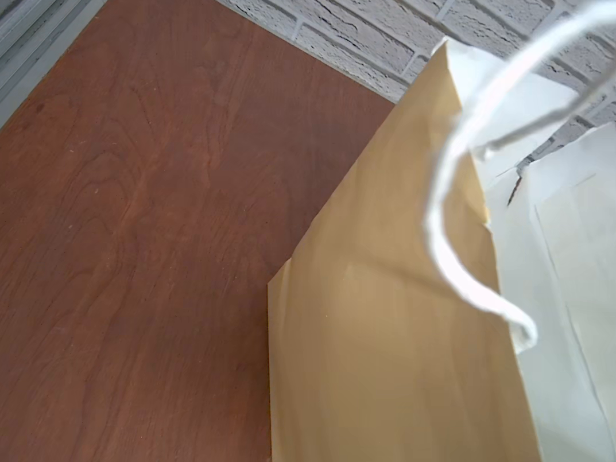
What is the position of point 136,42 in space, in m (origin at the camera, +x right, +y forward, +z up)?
(-0.199, 0.472, 0.203)

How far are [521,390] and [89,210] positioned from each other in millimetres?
357

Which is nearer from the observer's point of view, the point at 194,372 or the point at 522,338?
the point at 522,338

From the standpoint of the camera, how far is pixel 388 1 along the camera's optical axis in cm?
59.4

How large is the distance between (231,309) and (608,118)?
0.686 m

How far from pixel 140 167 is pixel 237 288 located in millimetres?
150

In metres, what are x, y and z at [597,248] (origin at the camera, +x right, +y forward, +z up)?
(0.166, 0.218, -0.010)

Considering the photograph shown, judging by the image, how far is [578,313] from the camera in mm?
216

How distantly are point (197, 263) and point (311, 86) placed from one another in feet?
1.003

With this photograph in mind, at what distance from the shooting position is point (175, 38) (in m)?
0.500

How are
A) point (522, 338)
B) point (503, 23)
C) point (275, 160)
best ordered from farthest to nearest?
point (503, 23) → point (275, 160) → point (522, 338)

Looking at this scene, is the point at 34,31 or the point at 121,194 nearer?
the point at 121,194

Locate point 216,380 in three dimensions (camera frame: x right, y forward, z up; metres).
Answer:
(-0.079, 0.324, -0.121)

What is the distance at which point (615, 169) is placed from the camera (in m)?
0.225

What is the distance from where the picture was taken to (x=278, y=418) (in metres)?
0.314

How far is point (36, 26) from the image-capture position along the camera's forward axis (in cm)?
44.0

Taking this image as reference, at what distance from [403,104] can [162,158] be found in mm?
283

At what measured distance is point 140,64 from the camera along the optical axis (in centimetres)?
45.8

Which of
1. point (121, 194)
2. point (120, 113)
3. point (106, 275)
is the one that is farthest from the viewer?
point (120, 113)

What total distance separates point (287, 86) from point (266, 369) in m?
0.355

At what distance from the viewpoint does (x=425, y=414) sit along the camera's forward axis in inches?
6.21

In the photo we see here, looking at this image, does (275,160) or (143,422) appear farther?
(275,160)

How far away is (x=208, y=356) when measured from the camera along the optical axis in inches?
13.03
